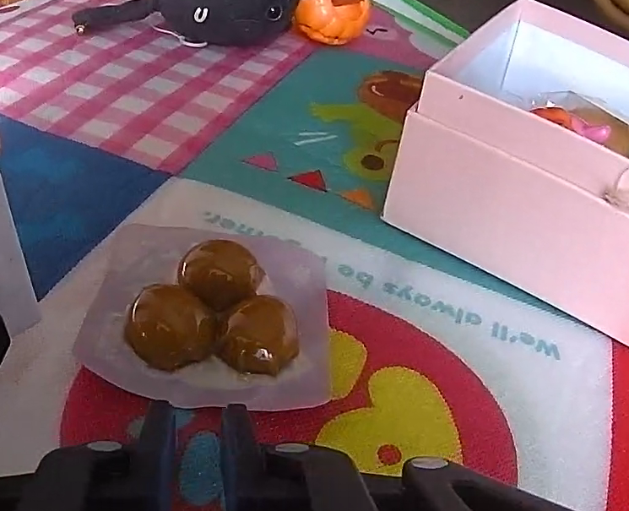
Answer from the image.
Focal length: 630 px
[request] If you stretched a string from the spot at pixel (x=543, y=131) straight to the spot at pixel (x=483, y=289), how long would it be?
[reply] 6.5 cm
[request] Quick check: how far is the spot at pixel (x=331, y=98) from the spot at pixel (x=268, y=416)?
[reply] 21.3 cm
[request] Give the pixel coordinates of an open pink cardboard box.
[reply] (x=609, y=265)
